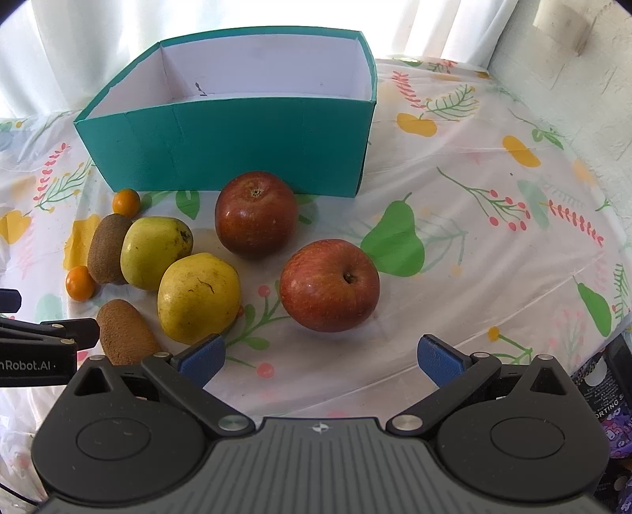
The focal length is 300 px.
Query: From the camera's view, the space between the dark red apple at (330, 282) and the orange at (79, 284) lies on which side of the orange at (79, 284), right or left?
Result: Right
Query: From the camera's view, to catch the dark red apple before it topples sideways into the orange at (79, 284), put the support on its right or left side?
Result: Left
